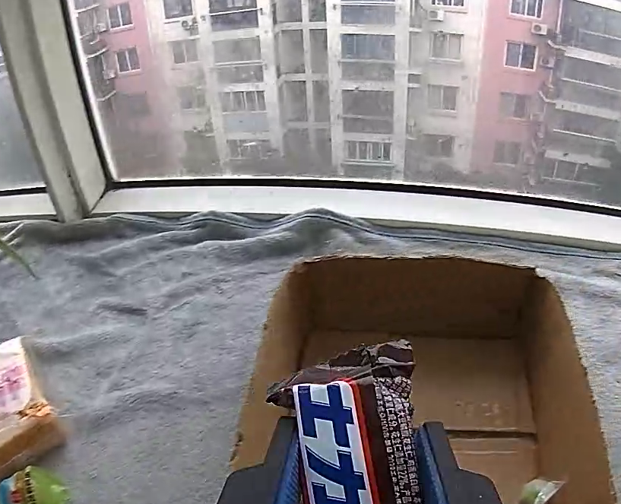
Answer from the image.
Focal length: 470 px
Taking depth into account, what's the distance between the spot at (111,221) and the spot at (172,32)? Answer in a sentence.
The vector from the spot at (111,221) to the spot at (172,32) has a length of 19.7 centimetres.
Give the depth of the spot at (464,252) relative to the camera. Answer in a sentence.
Measured from the camera, the spot at (464,252) is 38.7 centimetres away.
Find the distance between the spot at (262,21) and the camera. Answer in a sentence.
Along the camera's viewing axis, the spot at (262,21) is 36.4 centimetres out.
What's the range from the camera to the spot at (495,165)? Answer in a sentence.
The spot at (495,165) appears at a camera distance of 40.0 centimetres.
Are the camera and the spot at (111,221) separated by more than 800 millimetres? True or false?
false
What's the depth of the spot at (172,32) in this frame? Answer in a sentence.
The spot at (172,32) has a depth from the camera of 38.2 centimetres.
